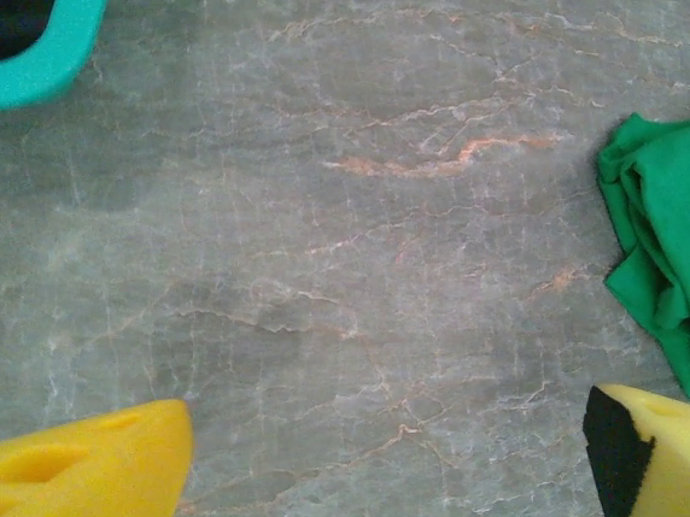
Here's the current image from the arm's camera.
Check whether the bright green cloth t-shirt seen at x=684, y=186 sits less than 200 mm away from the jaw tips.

Nope.

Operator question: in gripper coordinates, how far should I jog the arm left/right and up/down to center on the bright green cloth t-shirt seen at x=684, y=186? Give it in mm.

215 mm right; 44 mm down.

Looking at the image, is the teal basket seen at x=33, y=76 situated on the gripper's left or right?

Left.

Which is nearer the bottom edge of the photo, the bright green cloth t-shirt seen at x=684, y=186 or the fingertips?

The fingertips.

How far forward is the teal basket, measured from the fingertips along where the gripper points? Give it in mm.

~85 mm.

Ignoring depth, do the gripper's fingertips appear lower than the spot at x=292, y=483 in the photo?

Nope.

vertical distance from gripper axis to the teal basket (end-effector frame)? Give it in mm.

52 mm up.

